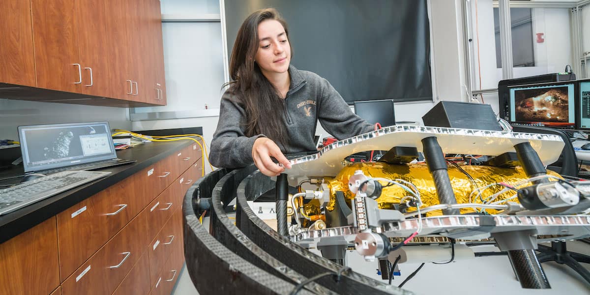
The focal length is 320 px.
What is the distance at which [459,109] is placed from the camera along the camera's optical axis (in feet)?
1.79

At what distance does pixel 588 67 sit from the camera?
336 centimetres

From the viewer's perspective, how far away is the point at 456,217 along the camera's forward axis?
371 millimetres

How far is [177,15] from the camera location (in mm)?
3346

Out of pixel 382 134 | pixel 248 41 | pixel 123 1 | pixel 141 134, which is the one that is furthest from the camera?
pixel 141 134

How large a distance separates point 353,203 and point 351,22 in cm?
360

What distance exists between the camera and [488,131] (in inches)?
19.1

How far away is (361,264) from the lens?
2133 mm

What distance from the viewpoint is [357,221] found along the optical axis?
0.40m

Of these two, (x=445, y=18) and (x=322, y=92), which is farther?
(x=445, y=18)

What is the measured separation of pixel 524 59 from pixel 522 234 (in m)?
3.86

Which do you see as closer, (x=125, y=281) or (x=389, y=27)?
(x=125, y=281)

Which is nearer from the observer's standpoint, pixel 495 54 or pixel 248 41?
pixel 248 41

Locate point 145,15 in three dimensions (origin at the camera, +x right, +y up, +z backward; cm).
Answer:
(-128, 113, -275)

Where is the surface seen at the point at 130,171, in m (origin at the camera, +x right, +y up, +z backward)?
(-0.69, -0.10, -1.34)

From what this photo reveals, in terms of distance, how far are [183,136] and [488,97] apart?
124 inches

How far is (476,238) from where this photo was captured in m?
0.51

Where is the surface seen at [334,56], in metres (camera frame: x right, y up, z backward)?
(0.44, 1.02, -3.61)

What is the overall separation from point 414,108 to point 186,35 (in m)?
2.71

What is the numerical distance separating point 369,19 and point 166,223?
3.06 metres

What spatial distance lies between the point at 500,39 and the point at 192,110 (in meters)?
3.24

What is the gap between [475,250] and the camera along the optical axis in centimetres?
218

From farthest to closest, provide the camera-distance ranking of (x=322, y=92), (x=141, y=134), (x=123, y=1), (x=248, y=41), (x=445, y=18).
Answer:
1. (x=445, y=18)
2. (x=141, y=134)
3. (x=123, y=1)
4. (x=322, y=92)
5. (x=248, y=41)
